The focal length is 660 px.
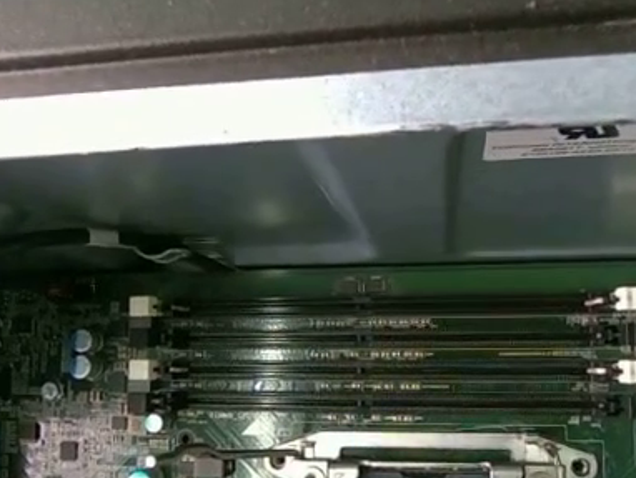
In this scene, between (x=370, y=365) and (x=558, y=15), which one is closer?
(x=558, y=15)

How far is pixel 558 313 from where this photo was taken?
0.199 m

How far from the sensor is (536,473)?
18.9 centimetres

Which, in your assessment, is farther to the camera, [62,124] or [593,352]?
[593,352]

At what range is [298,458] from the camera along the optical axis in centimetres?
20.6

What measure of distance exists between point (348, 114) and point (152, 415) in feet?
0.556

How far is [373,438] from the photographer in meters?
0.204

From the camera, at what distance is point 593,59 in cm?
6.4

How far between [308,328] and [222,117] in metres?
0.151

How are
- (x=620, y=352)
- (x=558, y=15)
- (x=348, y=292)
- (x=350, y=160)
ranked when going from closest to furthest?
(x=558, y=15) → (x=350, y=160) → (x=620, y=352) → (x=348, y=292)

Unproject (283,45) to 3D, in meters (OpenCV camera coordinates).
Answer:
(-0.004, -0.020, 0.071)

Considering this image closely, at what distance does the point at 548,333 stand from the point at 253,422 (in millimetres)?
98

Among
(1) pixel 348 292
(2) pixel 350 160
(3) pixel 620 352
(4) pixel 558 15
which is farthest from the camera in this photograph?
(1) pixel 348 292

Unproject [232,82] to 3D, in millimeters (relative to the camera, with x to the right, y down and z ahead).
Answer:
(-9, -16, 71)

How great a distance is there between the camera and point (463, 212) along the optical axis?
0.150m

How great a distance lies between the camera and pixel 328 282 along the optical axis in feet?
0.713

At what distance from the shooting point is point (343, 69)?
0.069 m

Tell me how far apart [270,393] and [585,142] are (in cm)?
14.0

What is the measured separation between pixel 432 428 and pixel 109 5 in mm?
164

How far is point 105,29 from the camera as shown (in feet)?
0.240

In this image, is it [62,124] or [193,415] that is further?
[193,415]

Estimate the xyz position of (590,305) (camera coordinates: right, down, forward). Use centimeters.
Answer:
(8.2, 2.0, 19.6)

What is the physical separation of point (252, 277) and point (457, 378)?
7.5 centimetres
